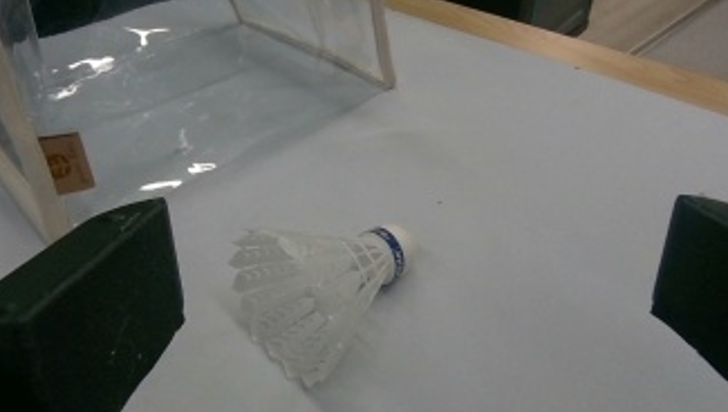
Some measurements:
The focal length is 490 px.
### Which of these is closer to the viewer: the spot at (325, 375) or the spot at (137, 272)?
spot at (137, 272)

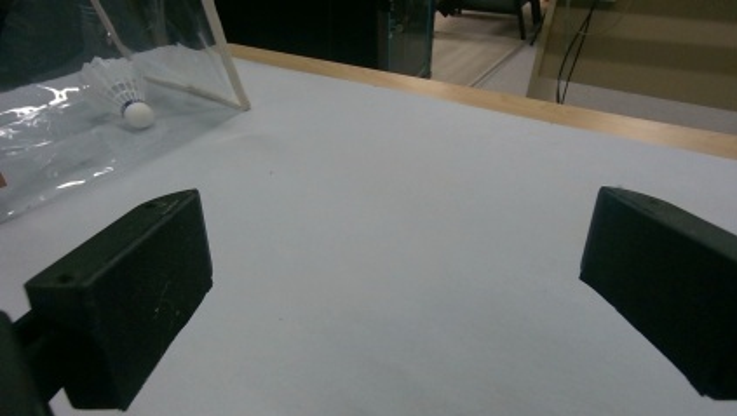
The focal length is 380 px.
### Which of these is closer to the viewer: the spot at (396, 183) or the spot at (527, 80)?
spot at (396, 183)

